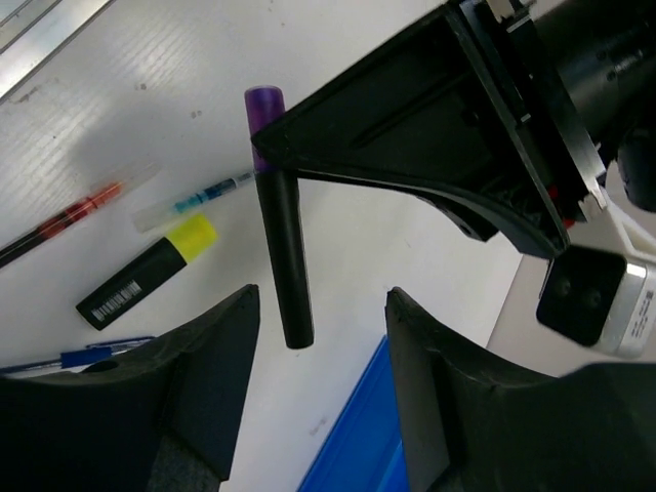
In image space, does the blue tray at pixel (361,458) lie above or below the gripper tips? Below.
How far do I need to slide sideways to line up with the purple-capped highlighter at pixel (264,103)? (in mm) 21 mm to the left.
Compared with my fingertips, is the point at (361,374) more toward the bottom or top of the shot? Bottom.
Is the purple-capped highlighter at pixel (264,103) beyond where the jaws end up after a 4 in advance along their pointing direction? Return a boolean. False
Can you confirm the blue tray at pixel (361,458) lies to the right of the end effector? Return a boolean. True
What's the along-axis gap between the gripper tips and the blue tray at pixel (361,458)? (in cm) Around 1.5 cm.
